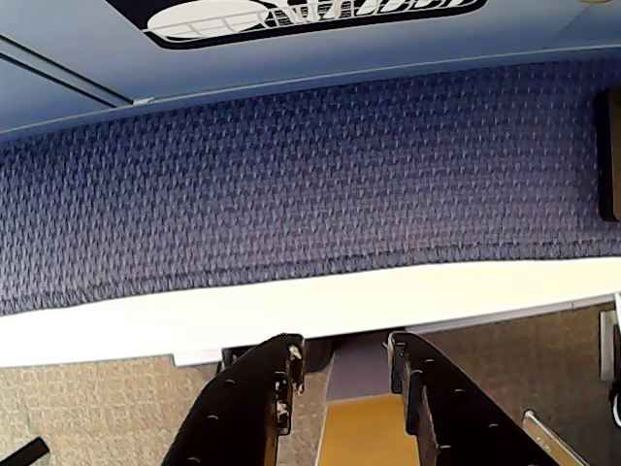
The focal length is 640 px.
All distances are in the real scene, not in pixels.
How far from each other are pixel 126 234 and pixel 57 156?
63 millimetres

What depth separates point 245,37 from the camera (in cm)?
27.2

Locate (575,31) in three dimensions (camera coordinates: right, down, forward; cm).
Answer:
(12.0, -9.8, 30.4)

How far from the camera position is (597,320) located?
2.207ft

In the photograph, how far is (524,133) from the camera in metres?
0.350

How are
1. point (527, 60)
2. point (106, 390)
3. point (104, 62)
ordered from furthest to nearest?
point (106, 390) > point (527, 60) > point (104, 62)

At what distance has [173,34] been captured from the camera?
25.9 centimetres

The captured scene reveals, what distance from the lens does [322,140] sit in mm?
358

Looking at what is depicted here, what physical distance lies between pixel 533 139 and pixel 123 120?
236mm

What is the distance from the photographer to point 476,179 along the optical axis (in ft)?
1.162

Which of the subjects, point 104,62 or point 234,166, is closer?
point 104,62

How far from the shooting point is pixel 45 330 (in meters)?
0.407

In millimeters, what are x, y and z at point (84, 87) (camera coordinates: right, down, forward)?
(-127, -73, 316)

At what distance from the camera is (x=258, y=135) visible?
361 mm

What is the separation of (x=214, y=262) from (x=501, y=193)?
6.62 inches

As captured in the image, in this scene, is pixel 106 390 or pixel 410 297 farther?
pixel 106 390

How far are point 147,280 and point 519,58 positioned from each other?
248 millimetres

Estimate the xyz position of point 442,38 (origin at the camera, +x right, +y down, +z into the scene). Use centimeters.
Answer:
(5.2, -9.1, 29.8)

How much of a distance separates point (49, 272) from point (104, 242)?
43mm

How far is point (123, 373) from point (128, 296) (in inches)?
15.46

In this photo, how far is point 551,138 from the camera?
350mm

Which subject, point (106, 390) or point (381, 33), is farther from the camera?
point (106, 390)

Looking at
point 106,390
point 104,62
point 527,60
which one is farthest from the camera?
point 106,390
